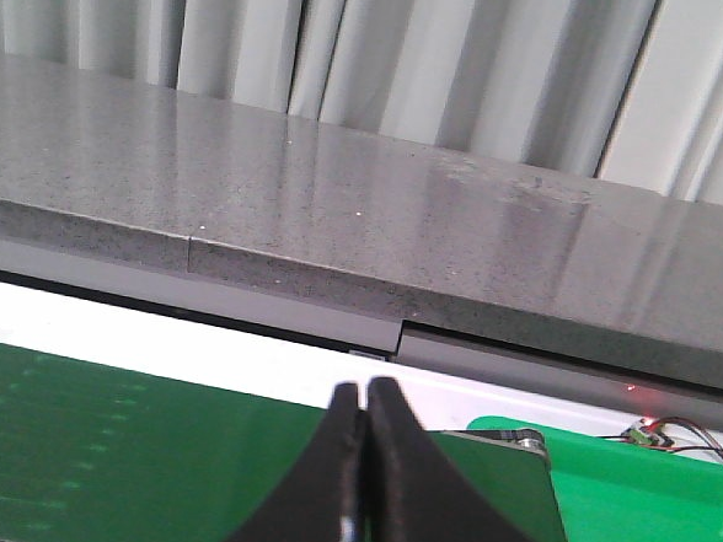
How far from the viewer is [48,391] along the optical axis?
1.333 feet

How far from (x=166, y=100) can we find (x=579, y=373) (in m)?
0.813

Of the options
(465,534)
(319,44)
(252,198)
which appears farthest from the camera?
(319,44)

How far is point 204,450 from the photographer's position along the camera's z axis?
38.5 cm

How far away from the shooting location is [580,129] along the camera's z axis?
1.136 m

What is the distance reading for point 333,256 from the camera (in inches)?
24.21

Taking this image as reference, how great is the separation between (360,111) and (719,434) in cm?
79.4

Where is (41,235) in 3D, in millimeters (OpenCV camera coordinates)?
(-317, -35, 603)

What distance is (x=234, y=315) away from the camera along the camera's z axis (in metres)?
0.635

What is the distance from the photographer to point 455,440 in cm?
43.5

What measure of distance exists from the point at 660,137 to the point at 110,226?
972 millimetres

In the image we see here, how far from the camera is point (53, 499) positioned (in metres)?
0.333

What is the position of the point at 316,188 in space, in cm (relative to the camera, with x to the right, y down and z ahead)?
(-5.9, -10.8, 79.0)

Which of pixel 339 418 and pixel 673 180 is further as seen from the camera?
pixel 673 180

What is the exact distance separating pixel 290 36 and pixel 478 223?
0.531 metres

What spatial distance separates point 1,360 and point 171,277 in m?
0.212

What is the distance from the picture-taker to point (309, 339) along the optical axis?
644 millimetres

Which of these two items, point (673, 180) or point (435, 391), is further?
point (673, 180)

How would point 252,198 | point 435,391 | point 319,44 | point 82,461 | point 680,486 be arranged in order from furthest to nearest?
point 319,44, point 252,198, point 435,391, point 680,486, point 82,461

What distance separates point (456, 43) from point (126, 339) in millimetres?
758

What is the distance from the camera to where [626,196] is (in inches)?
42.25

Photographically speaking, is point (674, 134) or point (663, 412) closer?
point (663, 412)

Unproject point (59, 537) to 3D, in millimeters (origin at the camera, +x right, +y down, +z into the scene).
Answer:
(-154, 136, 314)
